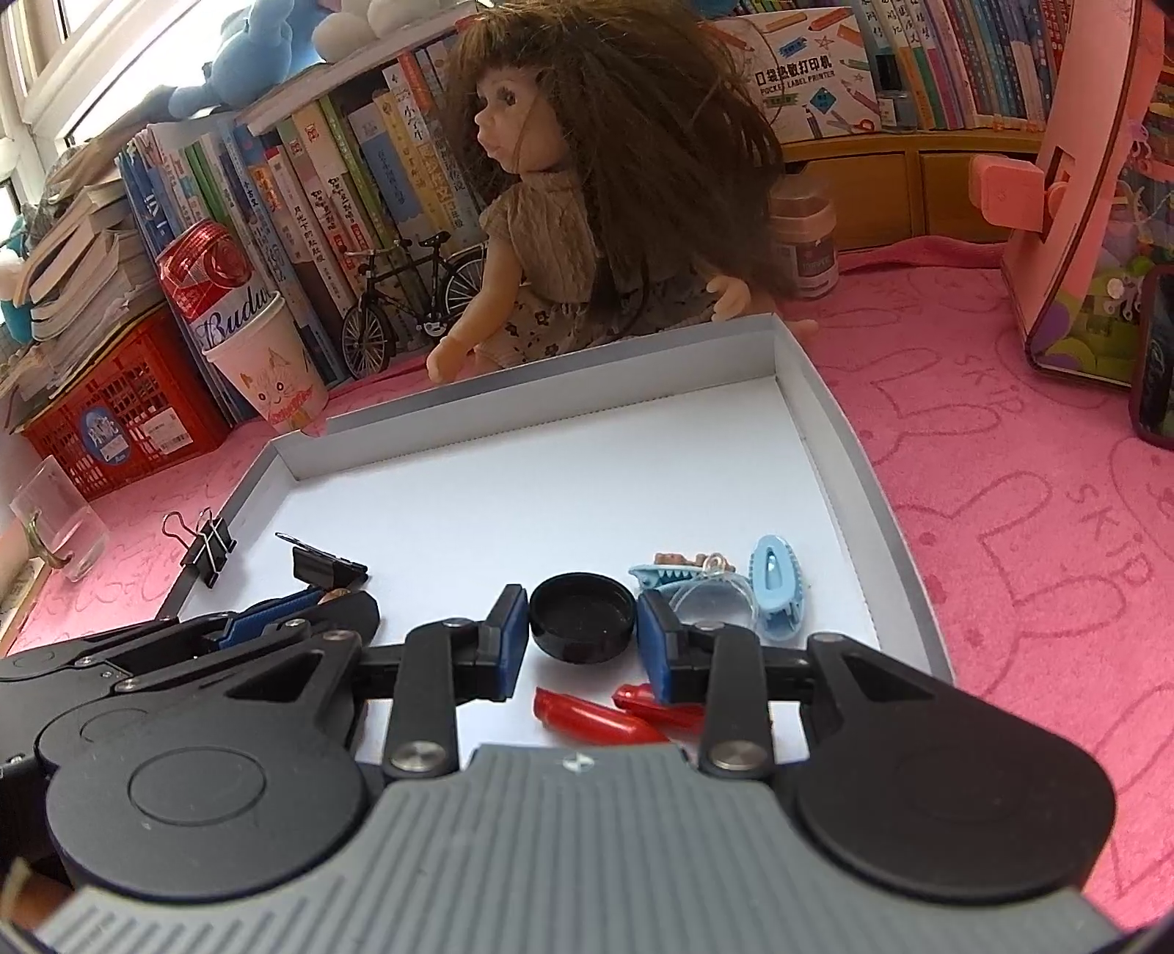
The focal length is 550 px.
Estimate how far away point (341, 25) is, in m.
0.300
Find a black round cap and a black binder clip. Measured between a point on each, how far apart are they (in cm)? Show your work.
Black round cap: at (580, 614), depth: about 15.8 cm
Black binder clip: at (210, 544), depth: about 23.8 cm
Offset in the image plane: about 19.5 cm
Depth offset = 23.8 - 15.8 = 8.0 cm
Total distance = sqrt(offset in the image plane^2 + depth offset^2) = sqrt(19.5^2 + 8.0^2) = 21.1 cm
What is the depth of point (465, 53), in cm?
22.3
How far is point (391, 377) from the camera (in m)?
0.399
